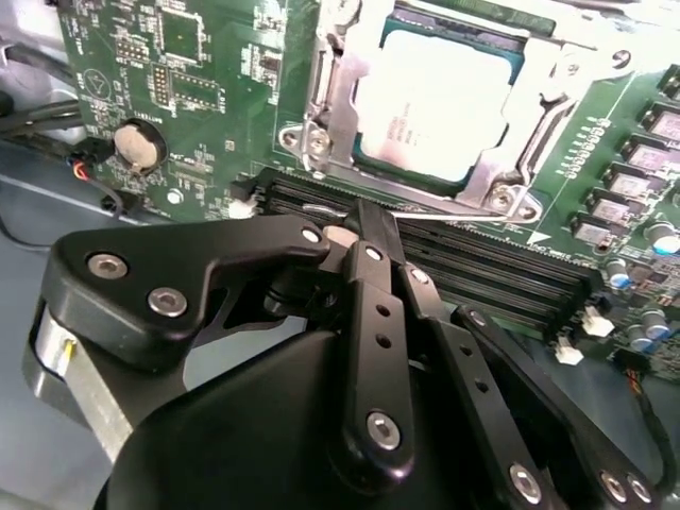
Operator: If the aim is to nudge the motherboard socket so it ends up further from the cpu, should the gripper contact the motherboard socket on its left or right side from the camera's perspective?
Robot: right
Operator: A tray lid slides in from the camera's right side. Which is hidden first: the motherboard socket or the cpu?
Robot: the cpu
